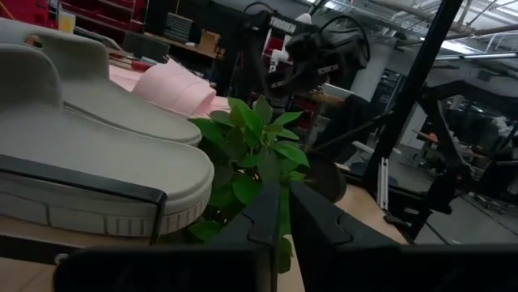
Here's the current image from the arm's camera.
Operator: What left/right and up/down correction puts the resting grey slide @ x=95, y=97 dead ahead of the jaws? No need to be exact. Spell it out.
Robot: One hundred seventy-two millimetres to the left / fifteen millimetres up
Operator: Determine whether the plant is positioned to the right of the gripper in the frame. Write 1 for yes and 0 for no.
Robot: 0
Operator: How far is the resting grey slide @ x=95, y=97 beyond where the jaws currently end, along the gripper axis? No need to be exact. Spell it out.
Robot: One hundred fifty-eight millimetres
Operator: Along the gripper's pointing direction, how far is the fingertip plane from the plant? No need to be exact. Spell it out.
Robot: One hundred fifty-four millimetres
